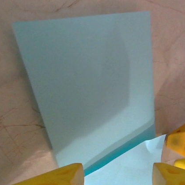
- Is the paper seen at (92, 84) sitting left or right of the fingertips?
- Left
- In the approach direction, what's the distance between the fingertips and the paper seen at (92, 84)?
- About 0.05 m
